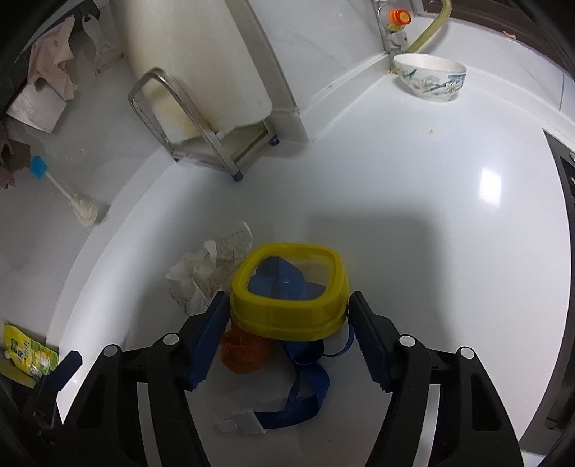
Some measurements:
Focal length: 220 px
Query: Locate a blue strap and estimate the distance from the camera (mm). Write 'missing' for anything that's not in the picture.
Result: (306, 392), 115 millimeters
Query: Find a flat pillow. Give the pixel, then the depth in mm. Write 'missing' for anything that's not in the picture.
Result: missing
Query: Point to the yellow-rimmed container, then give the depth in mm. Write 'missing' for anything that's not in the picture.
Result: (290, 291), 120 millimeters
